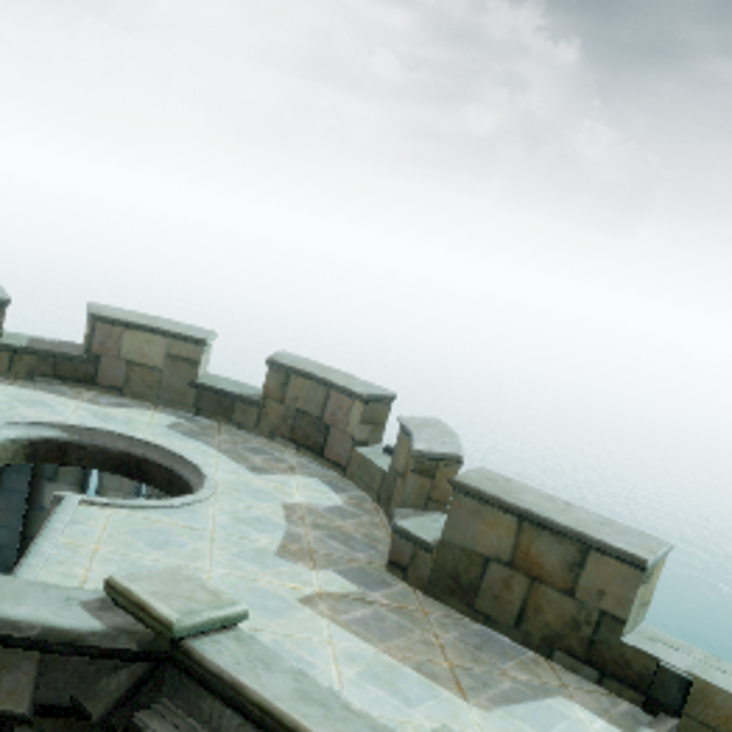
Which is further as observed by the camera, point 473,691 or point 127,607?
point 473,691

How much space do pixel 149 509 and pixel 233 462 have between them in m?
3.19

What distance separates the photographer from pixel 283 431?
1589 centimetres

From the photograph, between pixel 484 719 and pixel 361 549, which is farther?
pixel 361 549

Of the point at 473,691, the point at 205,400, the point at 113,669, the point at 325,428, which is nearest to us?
the point at 113,669

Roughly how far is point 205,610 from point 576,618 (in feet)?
13.3

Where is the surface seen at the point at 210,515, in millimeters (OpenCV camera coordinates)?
(-2008, 1992, 11253)

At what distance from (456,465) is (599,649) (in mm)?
3018

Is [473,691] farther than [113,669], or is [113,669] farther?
[473,691]

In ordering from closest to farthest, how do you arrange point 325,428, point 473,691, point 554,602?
point 473,691 < point 554,602 < point 325,428

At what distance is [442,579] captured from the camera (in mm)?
10308

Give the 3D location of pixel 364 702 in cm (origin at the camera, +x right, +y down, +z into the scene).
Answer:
(-2, 297, 752)

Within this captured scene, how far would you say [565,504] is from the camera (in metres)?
9.97

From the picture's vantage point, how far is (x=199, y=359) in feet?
53.8

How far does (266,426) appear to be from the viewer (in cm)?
1607

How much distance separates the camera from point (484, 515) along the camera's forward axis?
1004cm

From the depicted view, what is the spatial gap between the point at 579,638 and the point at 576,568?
74 centimetres

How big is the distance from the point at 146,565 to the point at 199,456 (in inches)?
185

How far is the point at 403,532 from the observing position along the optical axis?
10.7m

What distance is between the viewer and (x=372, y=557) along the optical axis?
37.0ft

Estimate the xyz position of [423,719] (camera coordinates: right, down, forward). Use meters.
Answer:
(0.49, 3.10, 7.50)

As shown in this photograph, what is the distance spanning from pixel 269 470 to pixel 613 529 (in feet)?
20.2

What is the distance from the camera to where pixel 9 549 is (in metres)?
16.1
